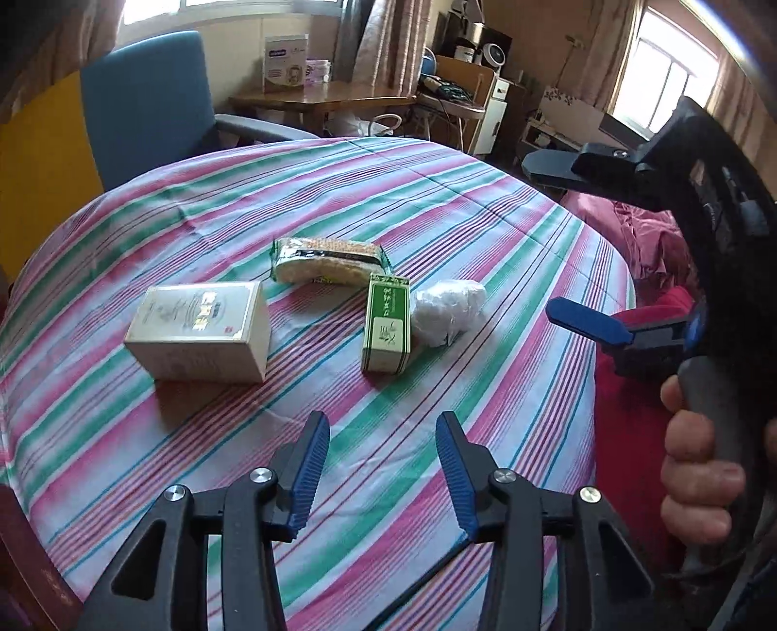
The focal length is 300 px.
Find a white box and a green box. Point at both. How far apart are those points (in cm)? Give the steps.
White box: pixel (209, 331), depth ≈ 15.8 cm
Green box: pixel (387, 327), depth ≈ 20.0 cm
Offset in the image plane ≈ 10.7 cm
Depth offset = 20.0 - 15.8 = 4.2 cm
Distance = sqrt(offset in the image plane^2 + depth offset^2) = sqrt(10.7^2 + 4.2^2) = 11.5 cm
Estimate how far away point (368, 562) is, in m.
0.137
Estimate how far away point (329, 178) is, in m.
0.370
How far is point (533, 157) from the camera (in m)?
0.090
